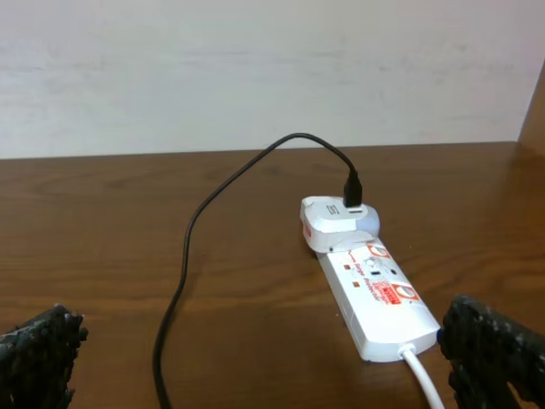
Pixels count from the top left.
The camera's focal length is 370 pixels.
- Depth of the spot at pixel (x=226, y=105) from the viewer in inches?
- Around 23.0 in.
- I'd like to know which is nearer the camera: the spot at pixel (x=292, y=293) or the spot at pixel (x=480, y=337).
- The spot at pixel (x=480, y=337).
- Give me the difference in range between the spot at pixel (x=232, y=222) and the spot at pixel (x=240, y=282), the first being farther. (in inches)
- About 3.5 in.
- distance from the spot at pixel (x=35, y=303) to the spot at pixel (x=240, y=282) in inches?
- Roughly 7.3 in in a straight line.
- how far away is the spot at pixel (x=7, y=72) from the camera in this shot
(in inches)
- The depth is 19.8 in.
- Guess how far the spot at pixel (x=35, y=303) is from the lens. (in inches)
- It's roughly 12.4 in from the lens.
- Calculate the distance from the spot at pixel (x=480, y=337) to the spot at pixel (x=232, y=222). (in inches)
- Somewhere around 14.7 in.
